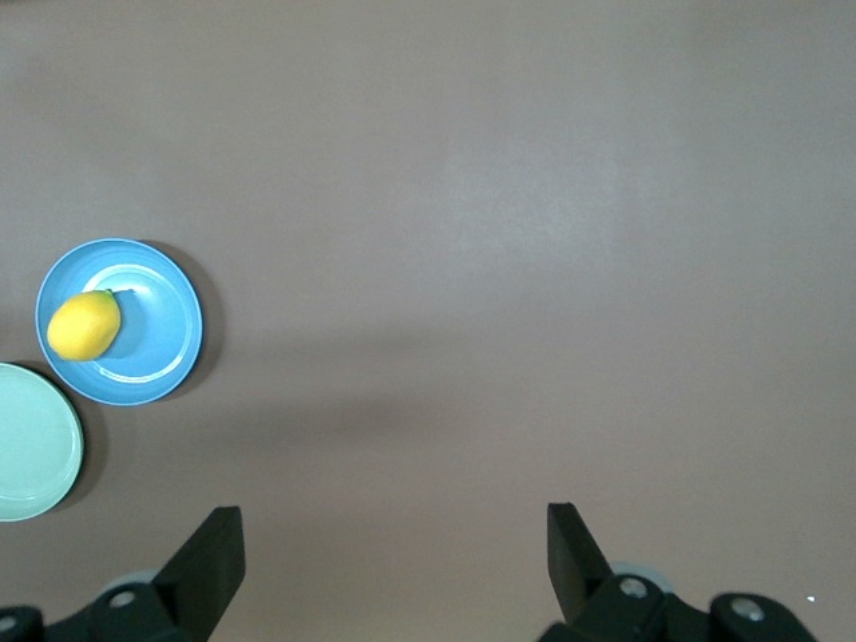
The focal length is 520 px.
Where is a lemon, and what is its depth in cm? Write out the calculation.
Location: (84, 324)
Edge pixels: (58, 353), (114, 297)
Span in pixels = sqrt((114 - 58)^2 + (353 - 297)^2) = 79 px
True span: about 8.6 cm
Depth = focal length * true span / span in pixels = 520 * 8.6 / 79 = 56.6 cm
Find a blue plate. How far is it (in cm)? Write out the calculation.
Location: (153, 353)
Edge pixels: (119, 238), (119, 404)
Span in pixels = 404 - 238 = 166 px
True span: about 20.1 cm
Depth = focal length * true span / span in pixels = 520 * 20.1 / 166 = 63.0 cm
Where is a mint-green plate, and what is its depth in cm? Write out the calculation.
Location: (40, 424)
Edge pixels: (41, 377), (41, 512)
Span in pixels = 512 - 377 = 135 px
True span: about 17.1 cm
Depth = focal length * true span / span in pixels = 520 * 17.1 / 135 = 65.9 cm
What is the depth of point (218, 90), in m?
0.598
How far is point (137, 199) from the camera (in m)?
0.616
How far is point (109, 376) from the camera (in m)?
0.633
